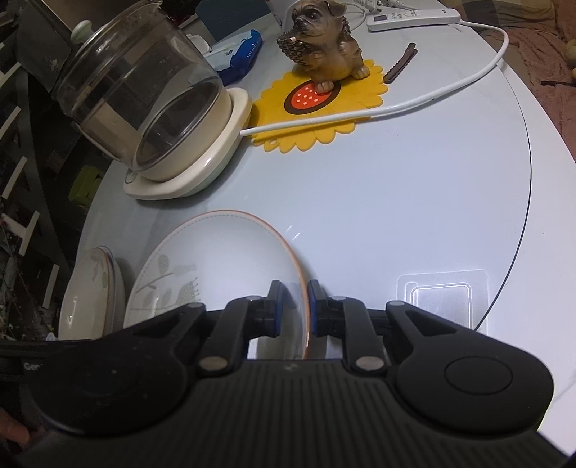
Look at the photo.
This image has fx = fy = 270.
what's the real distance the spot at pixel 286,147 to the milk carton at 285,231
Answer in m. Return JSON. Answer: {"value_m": null}
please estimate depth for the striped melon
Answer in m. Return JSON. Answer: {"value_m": null}
Where in the image can you see the dog figurine? Return JSON. Answer: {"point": [324, 43]}
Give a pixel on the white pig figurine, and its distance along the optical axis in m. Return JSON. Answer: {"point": null, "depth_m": null}
